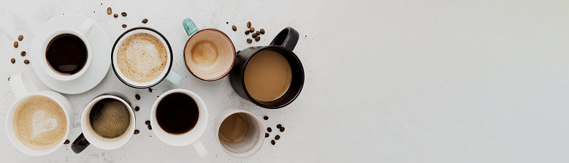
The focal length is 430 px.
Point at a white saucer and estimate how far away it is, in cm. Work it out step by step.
Pixel: (96, 61)
Endpoints: (38, 30), (104, 77)
Size in the image = sqrt((104 - 38)**2 + (77 - 30)**2) = 81 px
Real size ~ 13.5 cm
Distance from the camera = focal length * real size / size in the image = 430 * 13.5 / 81 = 71.7 cm
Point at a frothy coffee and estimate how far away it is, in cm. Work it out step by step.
Pixel: (39, 123)
Endpoints: (18, 105), (60, 140)
Size in the image = sqrt((60 - 18)**2 + (140 - 105)**2) = 55 px
Real size ~ 8.9 cm
Distance from the camera = focal length * real size / size in the image = 430 * 8.9 / 55 = 69.6 cm
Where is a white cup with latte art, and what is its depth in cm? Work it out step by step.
Pixel: (36, 118)
Endpoints: (20, 72), (48, 153)
Size in the image = sqrt((48 - 20)**2 + (153 - 72)**2) = 86 px
Real size ~ 13.7 cm
Distance from the camera = focal length * real size / size in the image = 430 * 13.7 / 86 = 68.5 cm
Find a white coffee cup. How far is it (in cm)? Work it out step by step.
Pixel: (23, 95)
Endpoints: (20, 72), (42, 155)
Size in the image = sqrt((42 - 20)**2 + (155 - 72)**2) = 86 px
Real size ~ 13.2 cm
Distance from the camera = focal length * real size / size in the image = 430 * 13.2 / 86 = 66.0 cm
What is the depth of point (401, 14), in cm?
83.2
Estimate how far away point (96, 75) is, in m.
0.708
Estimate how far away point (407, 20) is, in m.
0.834
